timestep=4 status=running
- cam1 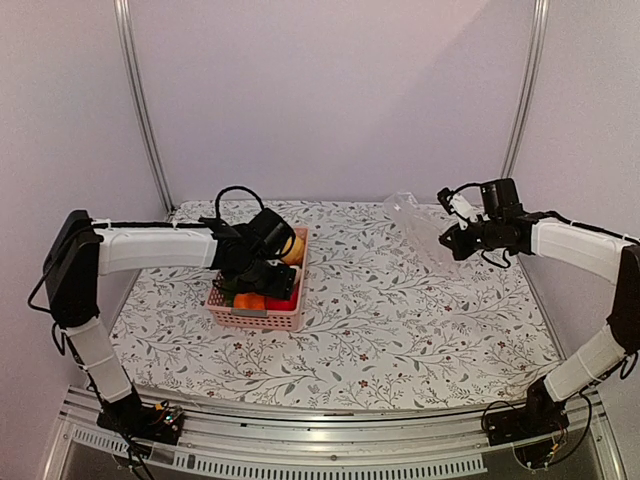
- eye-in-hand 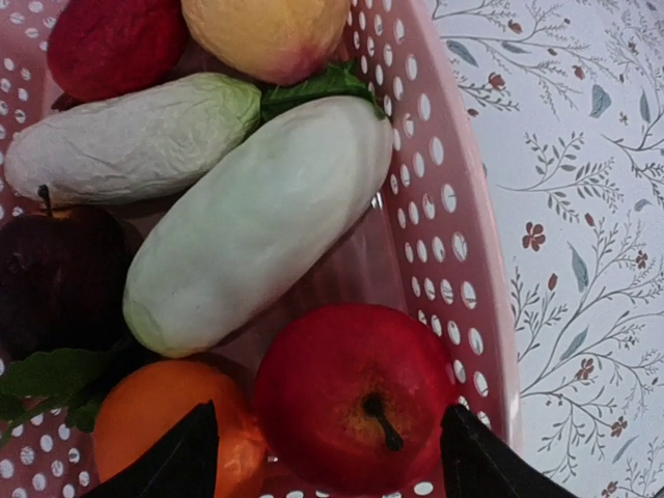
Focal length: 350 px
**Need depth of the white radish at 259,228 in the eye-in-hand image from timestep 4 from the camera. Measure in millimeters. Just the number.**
115

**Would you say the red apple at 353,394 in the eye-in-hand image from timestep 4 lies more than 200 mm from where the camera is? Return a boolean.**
false

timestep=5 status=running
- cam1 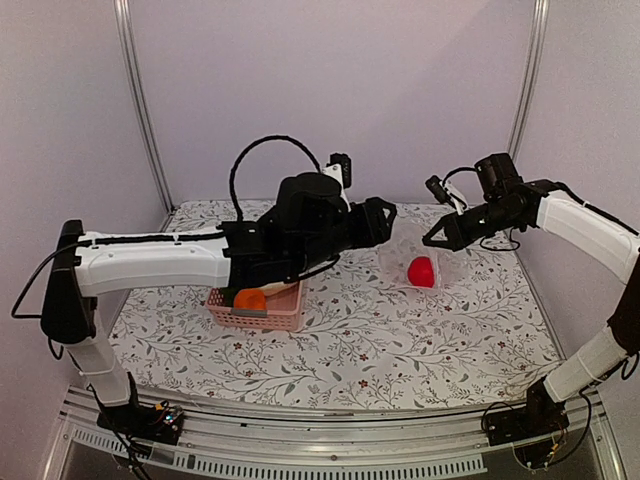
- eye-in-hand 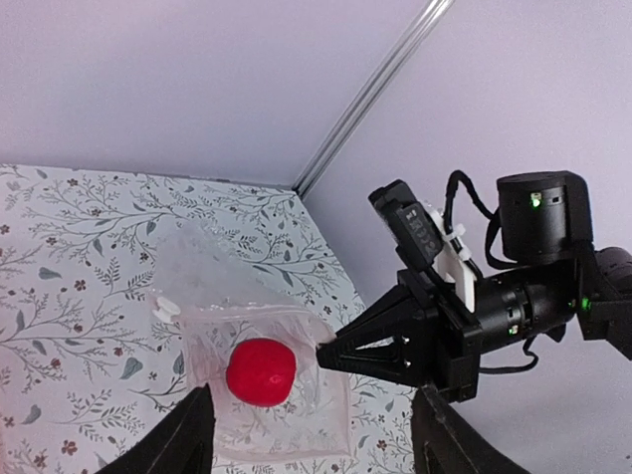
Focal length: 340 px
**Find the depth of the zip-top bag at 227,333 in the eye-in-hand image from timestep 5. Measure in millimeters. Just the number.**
422

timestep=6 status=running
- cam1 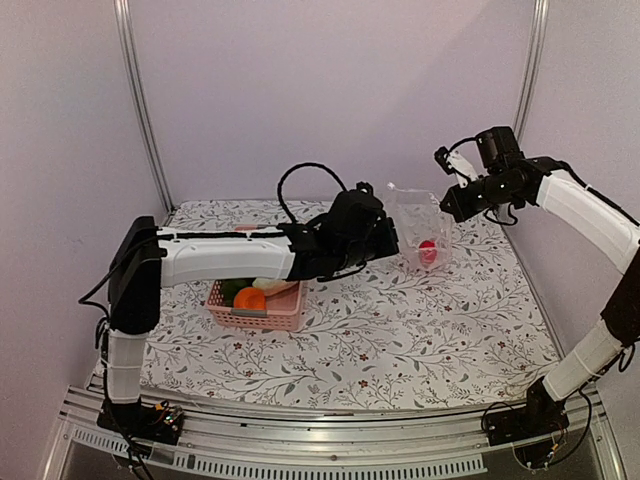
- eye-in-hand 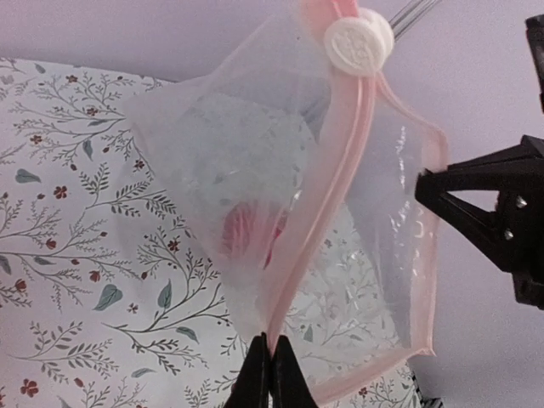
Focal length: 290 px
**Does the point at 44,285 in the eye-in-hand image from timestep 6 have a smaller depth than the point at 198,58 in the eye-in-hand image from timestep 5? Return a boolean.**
true

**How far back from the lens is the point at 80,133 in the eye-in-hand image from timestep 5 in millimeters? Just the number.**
438

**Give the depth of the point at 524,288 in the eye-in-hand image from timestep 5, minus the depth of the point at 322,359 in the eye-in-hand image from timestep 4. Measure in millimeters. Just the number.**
109

